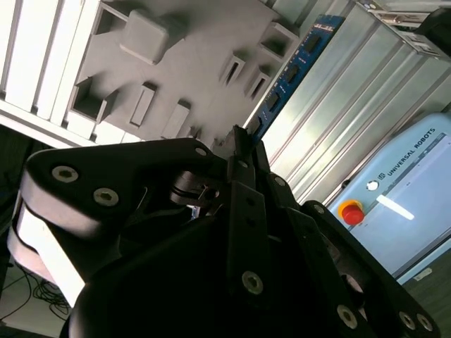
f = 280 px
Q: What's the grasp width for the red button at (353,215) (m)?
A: Best guess: 0.025 meters.
